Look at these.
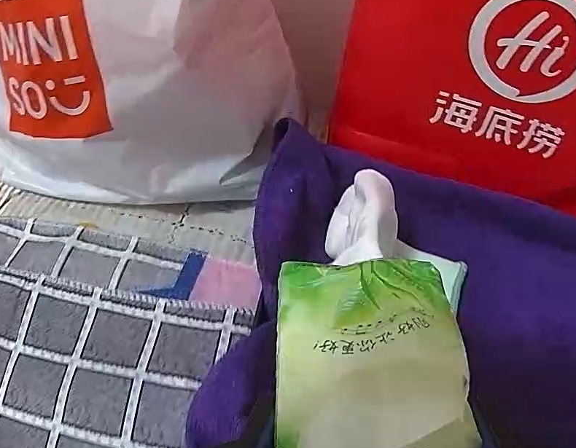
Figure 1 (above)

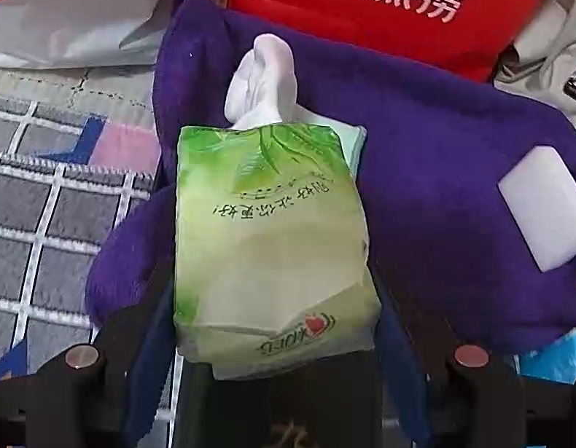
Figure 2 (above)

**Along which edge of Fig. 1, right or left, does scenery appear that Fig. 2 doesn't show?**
left

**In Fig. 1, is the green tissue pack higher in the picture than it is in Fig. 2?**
no

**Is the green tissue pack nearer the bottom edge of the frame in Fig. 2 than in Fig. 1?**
no

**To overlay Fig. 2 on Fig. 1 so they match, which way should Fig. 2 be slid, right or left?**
right

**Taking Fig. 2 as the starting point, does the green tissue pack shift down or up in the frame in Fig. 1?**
down

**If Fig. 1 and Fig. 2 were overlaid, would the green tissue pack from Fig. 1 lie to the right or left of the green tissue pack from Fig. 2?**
right

